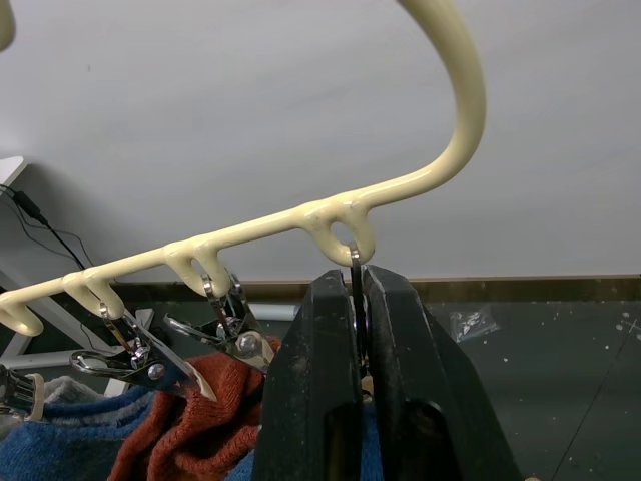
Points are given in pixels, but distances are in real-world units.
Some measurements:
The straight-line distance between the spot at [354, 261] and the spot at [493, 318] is 40.7 inches.
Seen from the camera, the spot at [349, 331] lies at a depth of 2.8 inches.
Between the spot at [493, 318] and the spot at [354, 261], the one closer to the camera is the spot at [354, 261].
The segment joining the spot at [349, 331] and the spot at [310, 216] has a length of 1.5 inches.
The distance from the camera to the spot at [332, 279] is 3.5 inches.
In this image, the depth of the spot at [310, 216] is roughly 4.0 inches.
